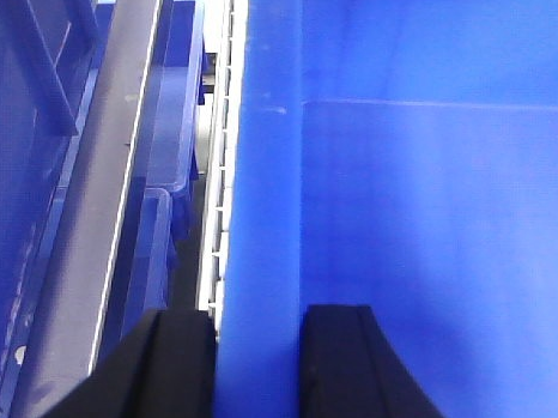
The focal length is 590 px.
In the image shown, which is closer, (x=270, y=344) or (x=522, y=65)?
(x=270, y=344)

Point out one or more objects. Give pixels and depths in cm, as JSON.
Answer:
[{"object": "steel rail", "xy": [119, 179], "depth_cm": 35.9}]

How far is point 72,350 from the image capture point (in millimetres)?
300

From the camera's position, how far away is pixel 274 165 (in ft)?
0.451

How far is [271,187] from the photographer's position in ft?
0.443

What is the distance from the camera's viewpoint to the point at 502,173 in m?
0.322

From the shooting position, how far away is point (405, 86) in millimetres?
330

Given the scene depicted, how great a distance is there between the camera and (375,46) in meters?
0.302

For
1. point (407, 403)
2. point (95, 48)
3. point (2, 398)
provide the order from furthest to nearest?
1. point (95, 48)
2. point (2, 398)
3. point (407, 403)

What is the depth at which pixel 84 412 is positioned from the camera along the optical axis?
78 mm

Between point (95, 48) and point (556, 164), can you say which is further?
point (95, 48)

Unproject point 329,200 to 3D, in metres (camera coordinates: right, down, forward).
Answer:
(0.027, -0.005, 0.315)

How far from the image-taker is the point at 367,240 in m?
0.304

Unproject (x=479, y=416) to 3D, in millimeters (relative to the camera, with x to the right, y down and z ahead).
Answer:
(86, 89, 266)

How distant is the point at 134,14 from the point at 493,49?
0.270m

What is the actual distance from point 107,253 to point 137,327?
0.237 meters

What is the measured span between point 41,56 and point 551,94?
0.281m

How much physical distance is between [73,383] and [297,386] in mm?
221
